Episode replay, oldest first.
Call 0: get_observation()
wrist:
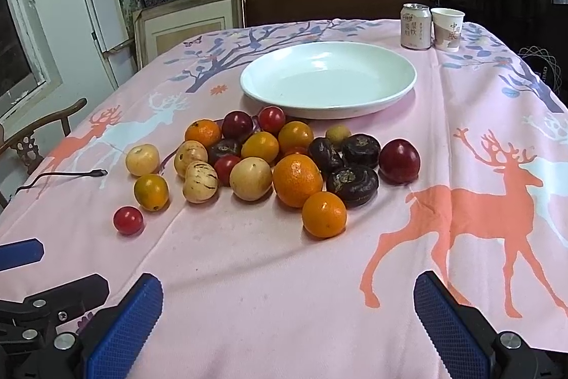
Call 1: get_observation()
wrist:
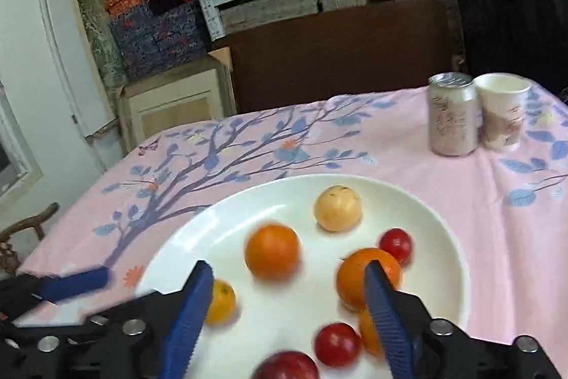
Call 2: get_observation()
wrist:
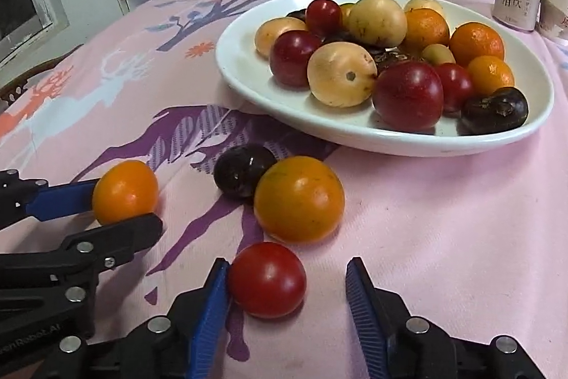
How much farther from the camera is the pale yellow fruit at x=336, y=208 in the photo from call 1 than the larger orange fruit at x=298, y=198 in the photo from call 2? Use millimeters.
150
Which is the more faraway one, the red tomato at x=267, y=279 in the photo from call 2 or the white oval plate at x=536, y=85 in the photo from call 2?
white oval plate
